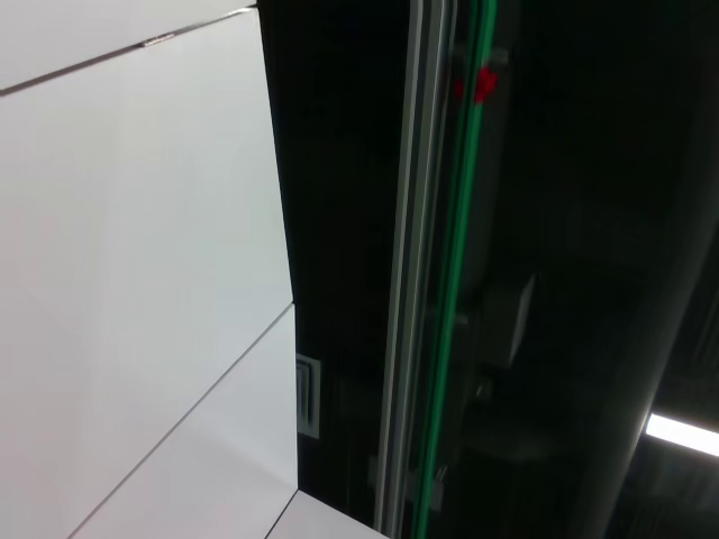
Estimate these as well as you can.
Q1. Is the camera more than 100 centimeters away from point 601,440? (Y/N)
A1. Y.

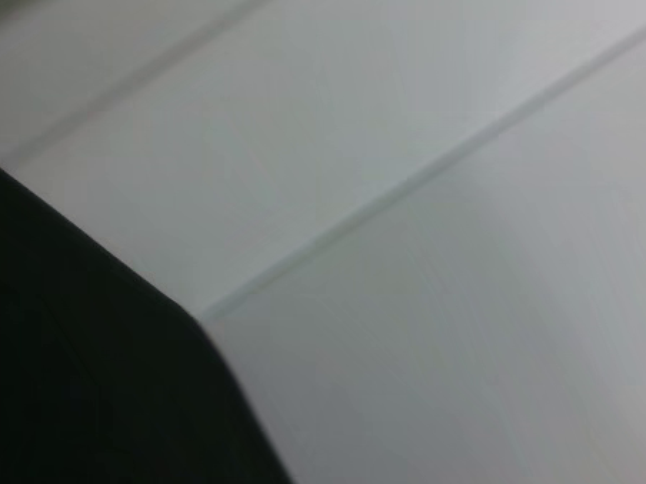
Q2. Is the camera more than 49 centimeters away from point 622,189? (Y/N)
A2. Y.

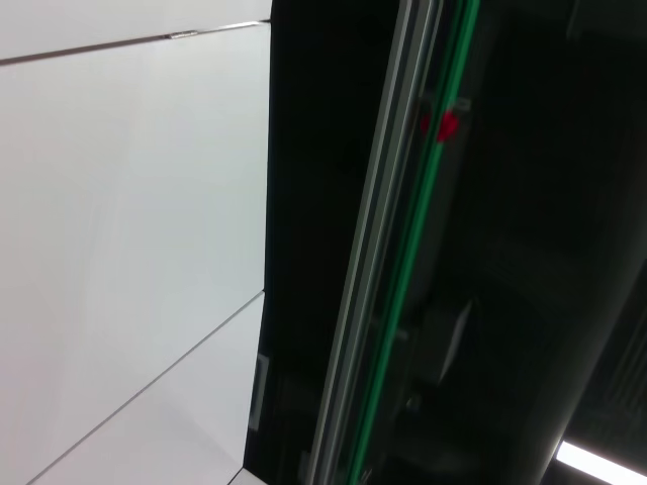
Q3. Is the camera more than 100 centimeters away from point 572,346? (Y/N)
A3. Y.

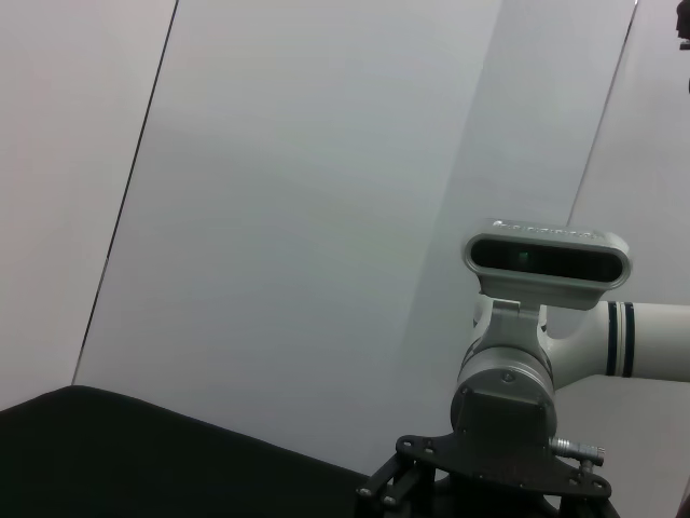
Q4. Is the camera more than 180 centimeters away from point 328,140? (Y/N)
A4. N.

